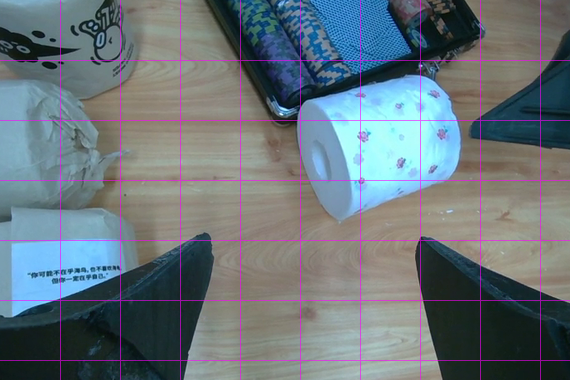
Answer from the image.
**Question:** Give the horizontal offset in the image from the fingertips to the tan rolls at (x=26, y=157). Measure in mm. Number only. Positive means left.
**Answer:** 186

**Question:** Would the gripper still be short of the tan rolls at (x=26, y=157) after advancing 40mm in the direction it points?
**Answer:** yes

